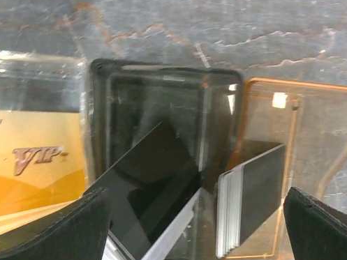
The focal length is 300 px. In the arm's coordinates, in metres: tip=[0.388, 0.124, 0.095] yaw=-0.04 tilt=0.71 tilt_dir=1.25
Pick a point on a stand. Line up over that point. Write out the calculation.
Stand: at (324, 130)
Where the gripper would land: (175, 162)
Gap right in the picture: about 0.131 m
Gap up in the picture: about 0.017 m
Picture right, in the arm's axes = (cos(yaw), sin(yaw)) = (cos(-0.04), sin(-0.04)) = (0.999, -0.040)
Picture up, in the arm's axes = (-sin(yaw), cos(yaw)) = (0.040, 0.999)
Move = gap right * picture right + gap up * picture up = 0.131 * (0.999, -0.040) + 0.017 * (0.040, 0.999) = (0.132, 0.012) m
Goal = tip + move = (0.388, 0.124) + (0.132, 0.012) = (0.520, 0.136) m
Length of the move = sqrt(0.132^2 + 0.012^2) = 0.133 m
Lined up before moving (within 0.02 m)? 0.133 >= 0.02, so no
